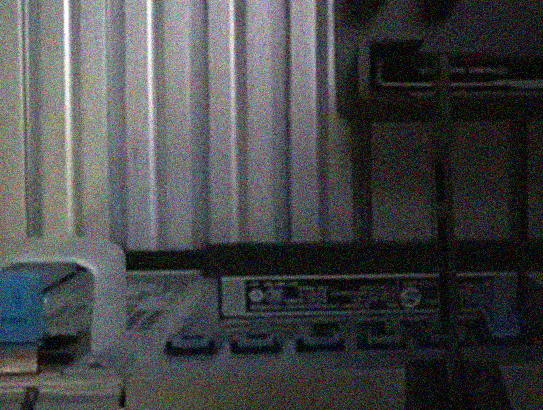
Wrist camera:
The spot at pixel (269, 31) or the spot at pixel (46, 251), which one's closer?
The spot at pixel (46, 251).

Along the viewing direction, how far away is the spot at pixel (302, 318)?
About 393 mm.

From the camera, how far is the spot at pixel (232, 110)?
About 408 mm.

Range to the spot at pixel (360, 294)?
About 394 mm.

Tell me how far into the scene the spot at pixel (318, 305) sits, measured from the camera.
About 395 mm.

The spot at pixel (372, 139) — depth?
About 404 mm.

